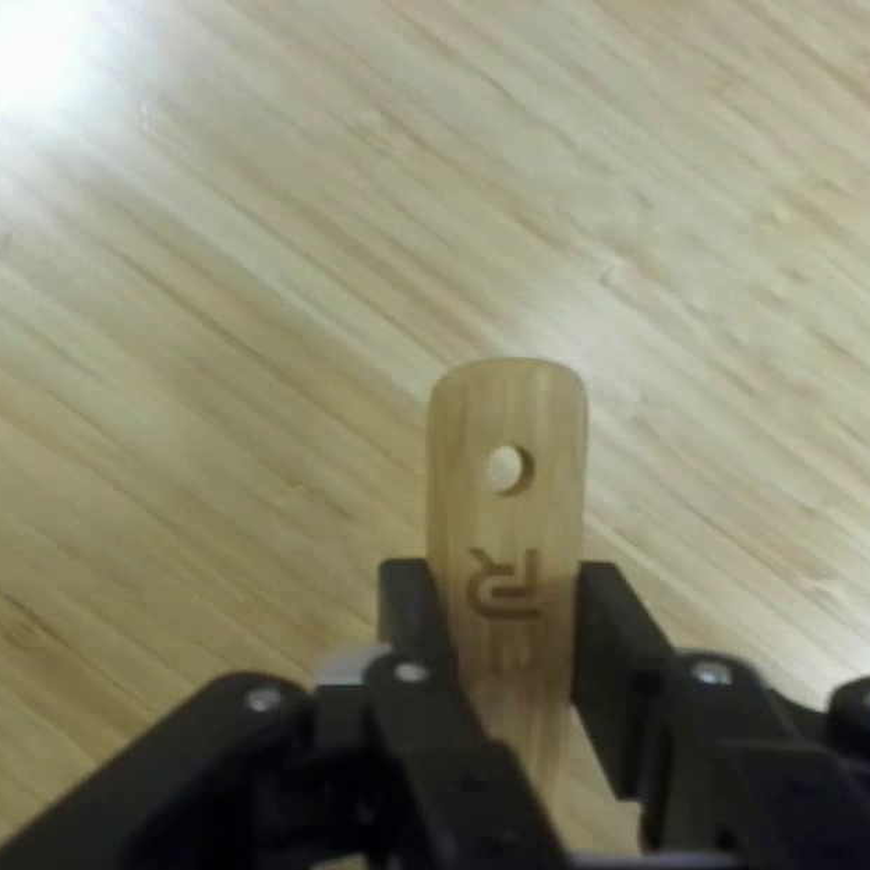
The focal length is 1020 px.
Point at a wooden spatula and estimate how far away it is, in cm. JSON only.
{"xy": [506, 530], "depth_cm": 15.7}
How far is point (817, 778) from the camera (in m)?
0.10
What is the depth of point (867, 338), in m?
0.22
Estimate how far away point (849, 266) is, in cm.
22.3
